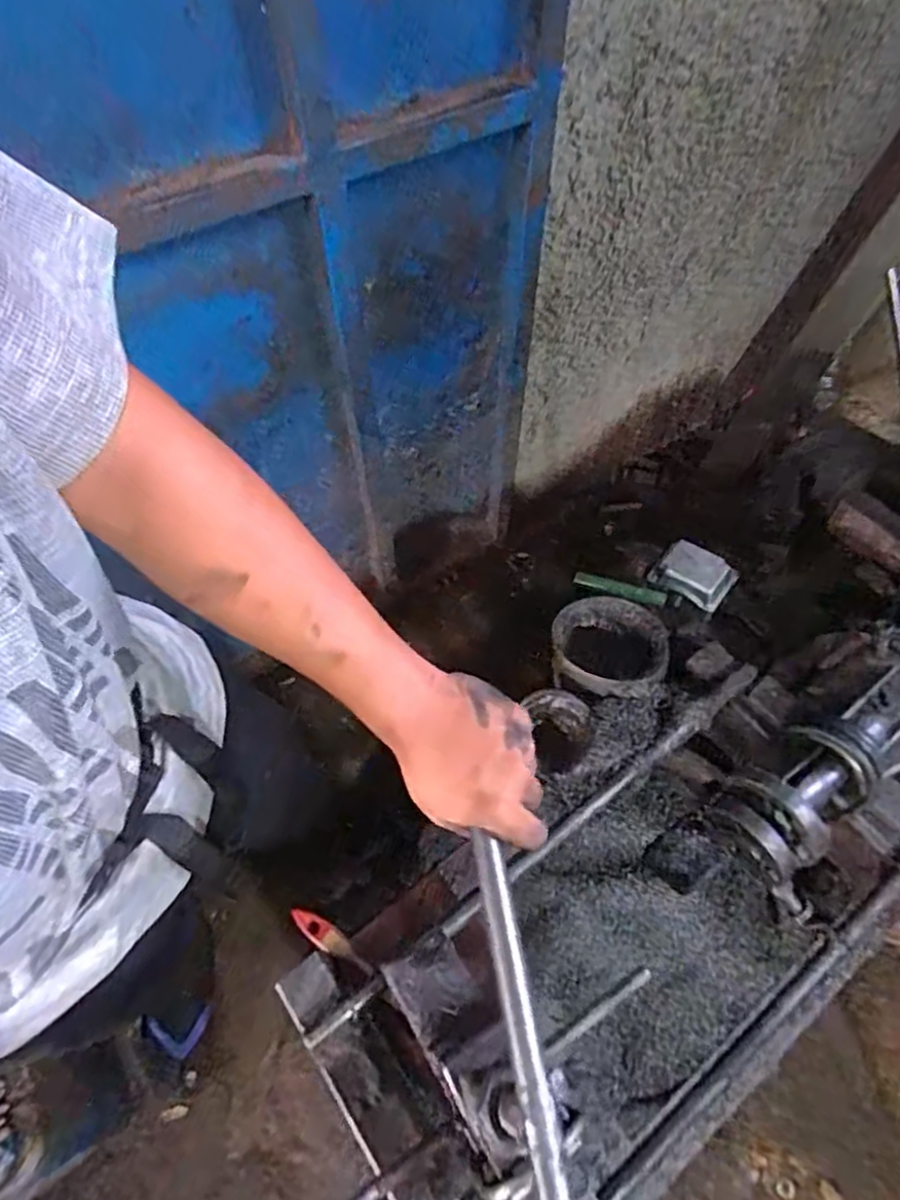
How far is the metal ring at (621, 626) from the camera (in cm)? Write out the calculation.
Edge pixels: (550, 647), (669, 647)
Real size ≈ 12.9 cm
Apparent size = 669 − 550 = 119 px
Focal length ≈ 670 px
Distance = focal length × real size ÷ apparent size = 670 × 12.9 ÷ 119 = 72.6 cm
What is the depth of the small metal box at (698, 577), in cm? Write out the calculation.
Edge pixels: (660, 557), (729, 593)
Real size ≈ 9.3 cm
Apparent size = √((729 − 660)² + (593 − 557)²) = 78 px
Distance = focal length × real size ÷ apparent size = 670 × 9.3 ÷ 78 = 79.9 cm
